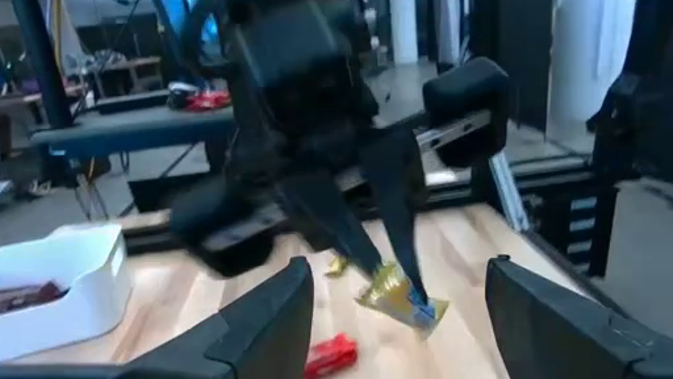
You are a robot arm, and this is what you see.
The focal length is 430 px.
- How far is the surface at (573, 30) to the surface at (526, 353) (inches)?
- ~171.1 in
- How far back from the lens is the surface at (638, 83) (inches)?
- ~25.6 in
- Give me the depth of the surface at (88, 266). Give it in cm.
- ~56.8 cm
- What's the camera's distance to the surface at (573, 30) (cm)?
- ~363.8 cm
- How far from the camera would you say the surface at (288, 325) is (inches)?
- ~3.2 in
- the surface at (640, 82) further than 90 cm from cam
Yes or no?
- No
